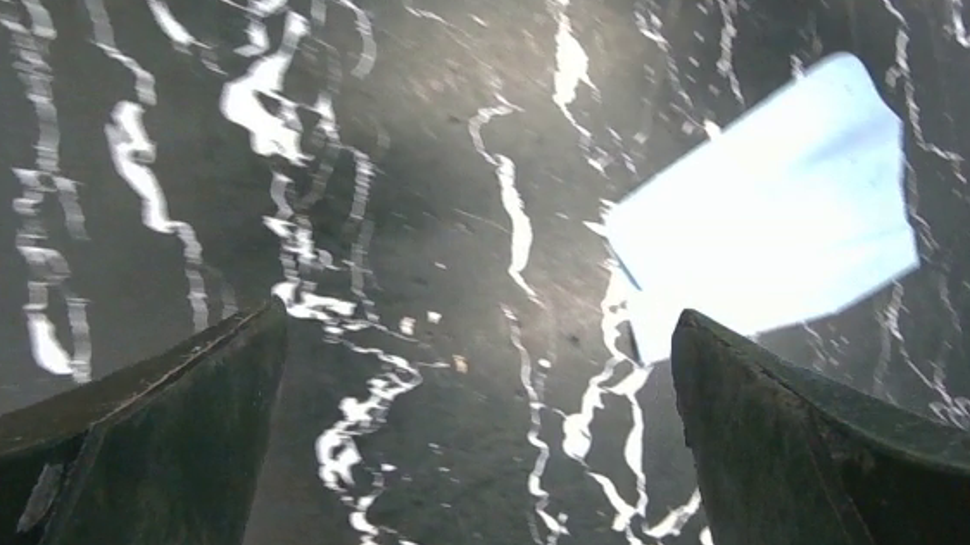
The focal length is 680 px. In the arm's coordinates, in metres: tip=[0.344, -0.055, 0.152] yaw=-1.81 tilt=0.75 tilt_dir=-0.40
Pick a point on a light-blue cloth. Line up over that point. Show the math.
Light-blue cloth: at (774, 228)
Going straight down, the gripper lands at: (429, 235)
Error right in the image ≈ 0.153 m
Error up in the image ≈ 0.002 m
Image right, in the arm's axes = (cos(yaw), sin(yaw)) = (cos(-1.81), sin(-1.81)) = (-0.237, -0.972)
Image up, in the arm's axes = (-sin(yaw), cos(yaw)) = (0.972, -0.237)
Move = error right * image right + error up * image up = 0.153 * (-0.237, -0.972) + 0.002 * (0.972, -0.237) = (-0.034, -0.149) m
Goal = tip + move = (0.344, -0.055) + (-0.034, -0.149) = (0.310, -0.204) m
Length of the move = sqrt((-0.034)^2 + (-0.149)^2) = 0.153 m
Lined up to begin with (within 0.02 m)? 0.153 >= 0.02, so no
